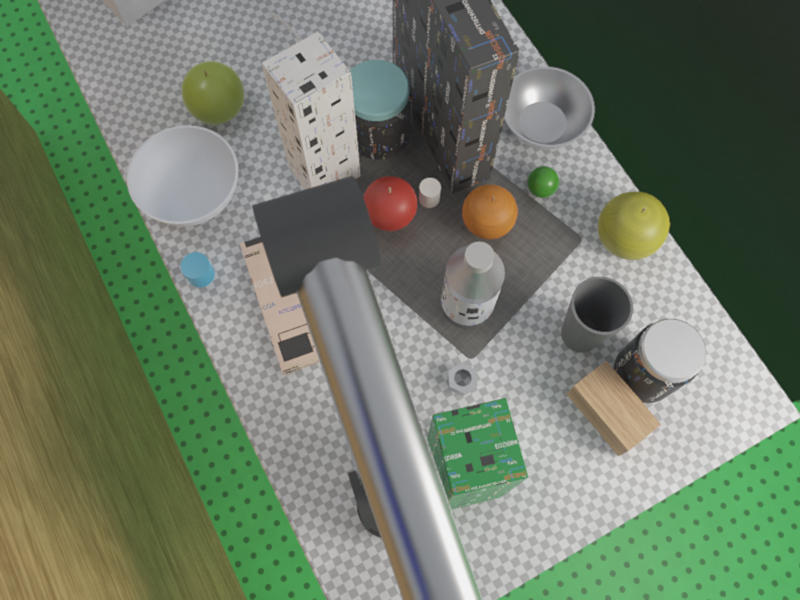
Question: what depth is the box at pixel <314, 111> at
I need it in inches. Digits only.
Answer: 31.9

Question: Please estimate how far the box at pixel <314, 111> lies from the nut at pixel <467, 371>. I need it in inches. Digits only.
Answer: 13.3

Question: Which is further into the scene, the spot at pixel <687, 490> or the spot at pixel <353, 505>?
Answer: spot at pixel <687, 490>

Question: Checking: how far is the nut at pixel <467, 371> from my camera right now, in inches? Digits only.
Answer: 35.4

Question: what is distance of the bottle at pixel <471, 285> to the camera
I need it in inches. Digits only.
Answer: 32.2

